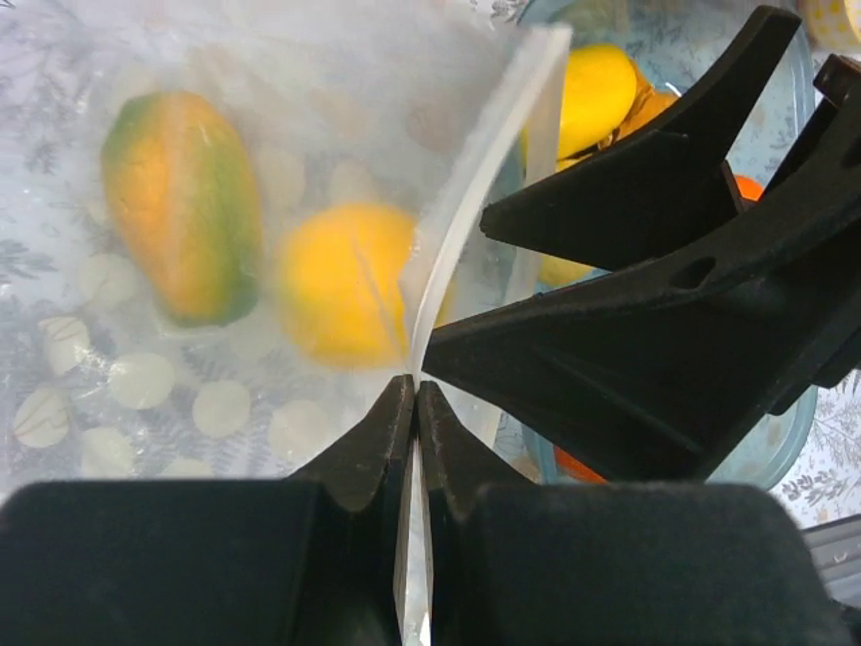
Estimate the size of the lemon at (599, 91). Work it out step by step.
Physical span ≈ 6.4 cm
Endpoints: (594, 144), (605, 45)
Span in pixels = √((605 − 594)² + (144 − 45)²) = 100 px
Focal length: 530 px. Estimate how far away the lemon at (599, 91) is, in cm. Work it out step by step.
Depth = focal length × physical span / span in pixels = 530 × 6.4 / 100 = 33.9 cm
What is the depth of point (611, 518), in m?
0.032
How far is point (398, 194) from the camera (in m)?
0.340
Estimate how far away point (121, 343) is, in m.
0.290
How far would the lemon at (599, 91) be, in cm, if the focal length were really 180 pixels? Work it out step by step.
Depth = focal length × physical span / span in pixels = 180 × 6.4 / 100 = 11.5 cm
